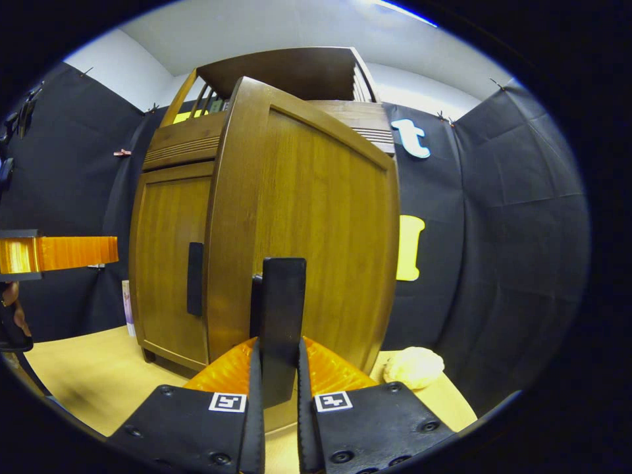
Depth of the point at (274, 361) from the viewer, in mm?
Maybe 104 mm.
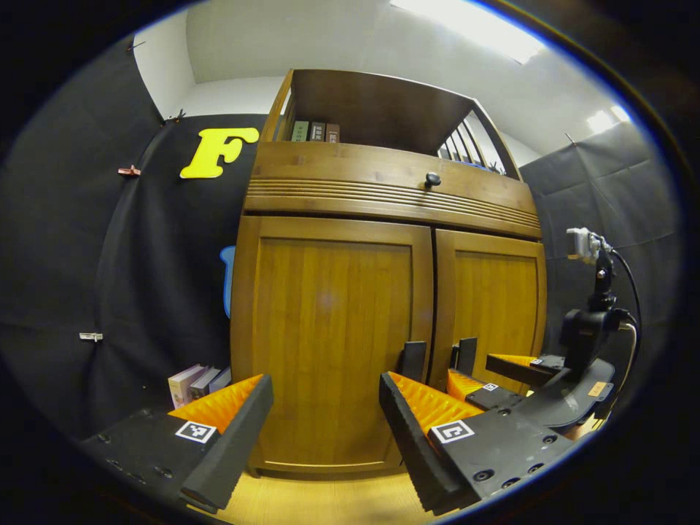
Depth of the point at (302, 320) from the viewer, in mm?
Maybe 295 mm.
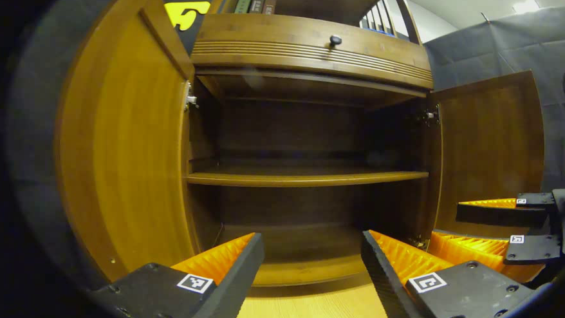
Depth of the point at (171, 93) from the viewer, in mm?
Maybe 249 mm.
